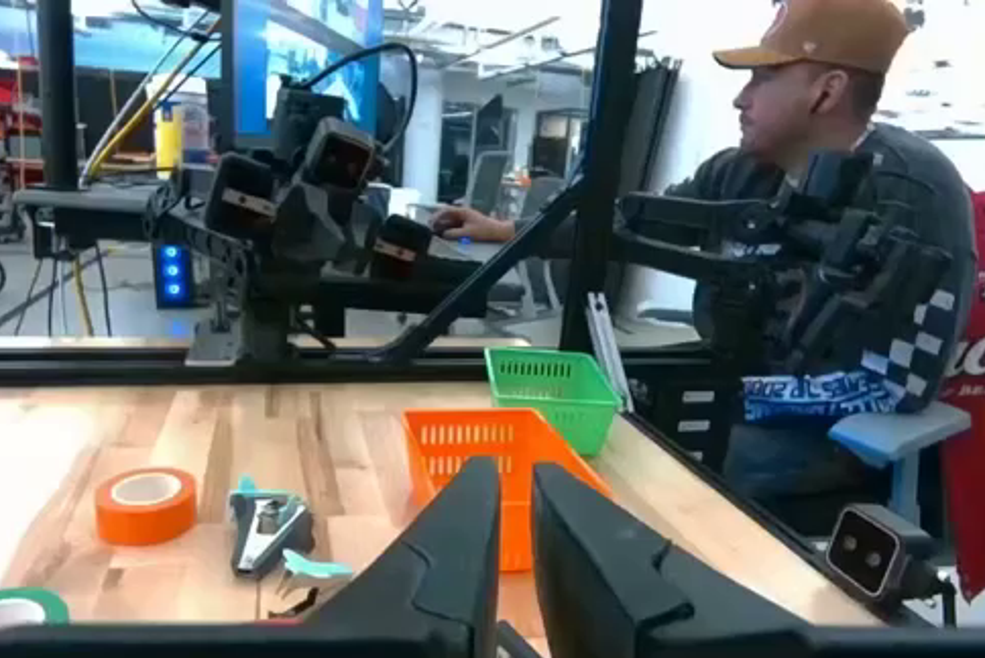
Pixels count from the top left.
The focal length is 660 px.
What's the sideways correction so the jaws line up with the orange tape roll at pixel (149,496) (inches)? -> 8.4 inches to the left.
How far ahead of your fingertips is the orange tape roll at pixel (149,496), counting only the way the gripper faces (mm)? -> About 283 millimetres.
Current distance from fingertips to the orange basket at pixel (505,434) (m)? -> Looks like 0.424 metres.
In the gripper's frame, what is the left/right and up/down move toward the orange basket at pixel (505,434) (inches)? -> Go 1.1 inches to the right and 6.8 inches down.
